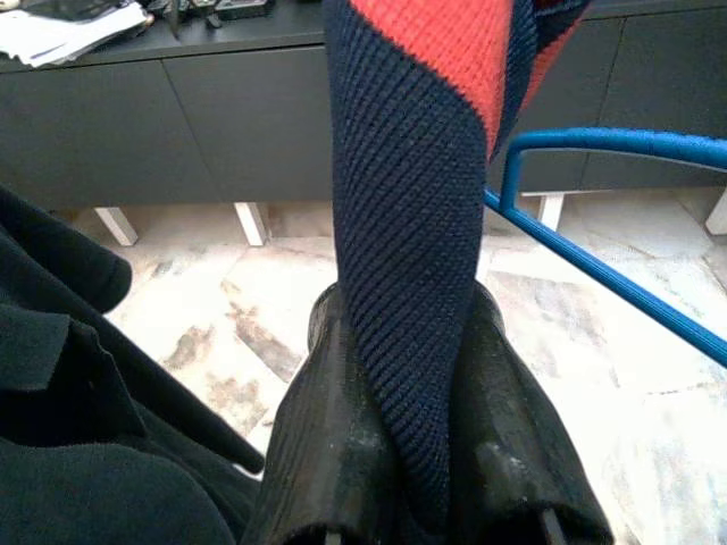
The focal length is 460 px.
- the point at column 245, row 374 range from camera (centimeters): 95
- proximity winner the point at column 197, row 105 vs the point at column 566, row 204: point at column 197, row 105
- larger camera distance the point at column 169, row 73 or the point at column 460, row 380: point at column 169, row 73
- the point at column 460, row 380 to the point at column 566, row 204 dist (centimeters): 123
